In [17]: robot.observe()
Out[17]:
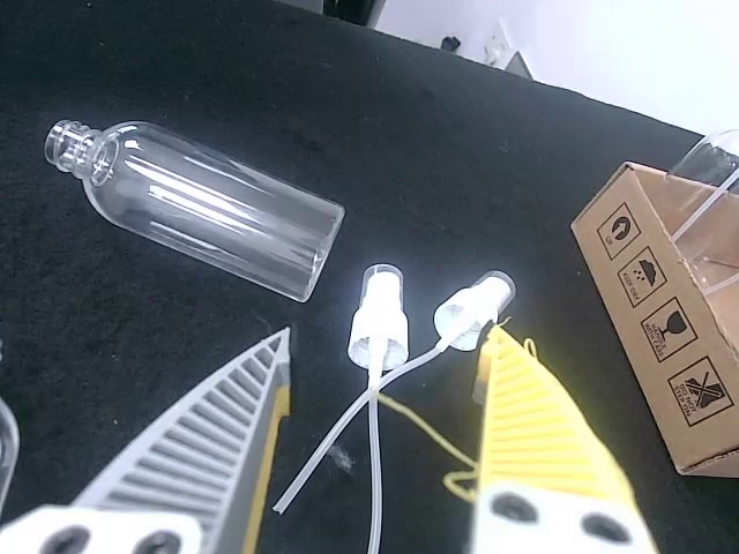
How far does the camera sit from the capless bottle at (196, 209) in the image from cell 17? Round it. 21 centimeters
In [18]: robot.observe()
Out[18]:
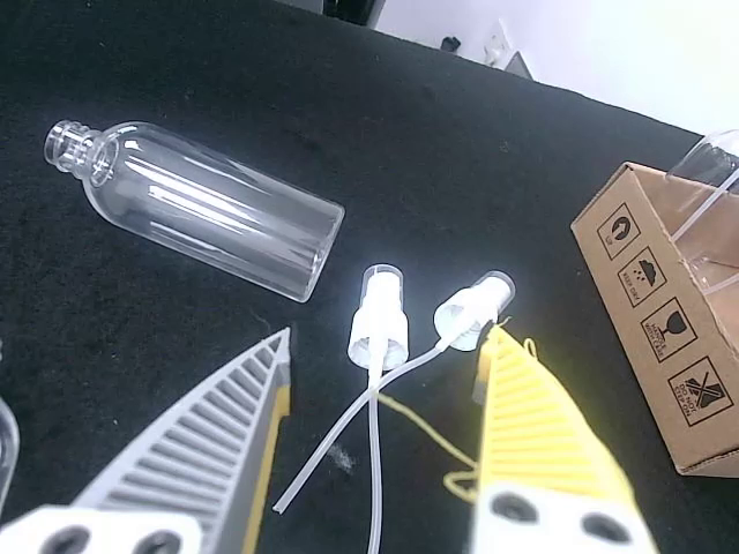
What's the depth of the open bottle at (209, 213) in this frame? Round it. 21 centimeters
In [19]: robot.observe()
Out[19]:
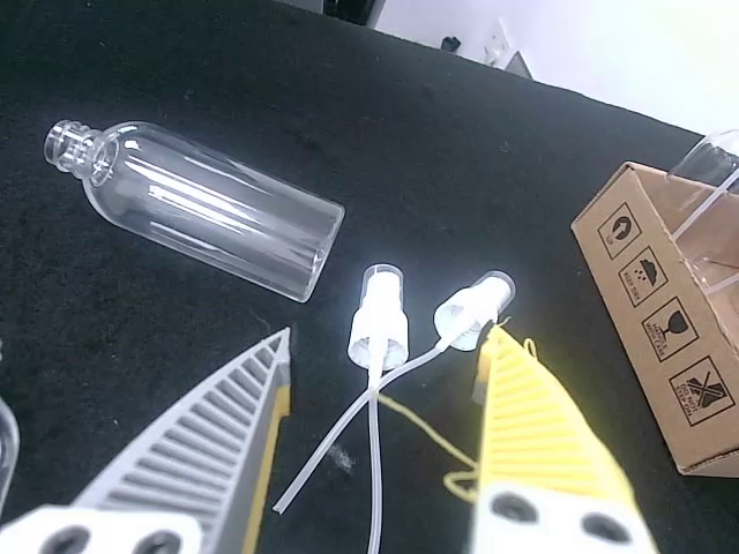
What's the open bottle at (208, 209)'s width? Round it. 4 centimeters
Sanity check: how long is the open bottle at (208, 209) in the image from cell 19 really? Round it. 12 centimeters
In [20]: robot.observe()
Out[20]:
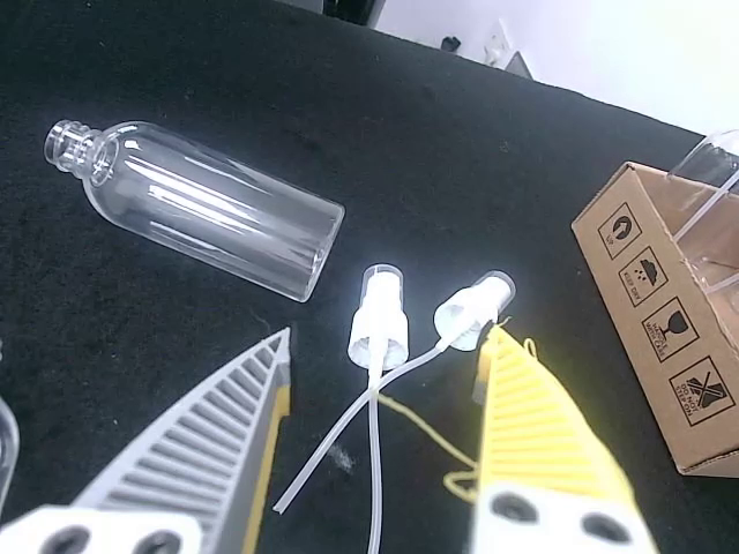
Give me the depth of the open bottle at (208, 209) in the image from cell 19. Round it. 21 centimeters
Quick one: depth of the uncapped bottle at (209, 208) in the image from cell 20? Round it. 21 centimeters
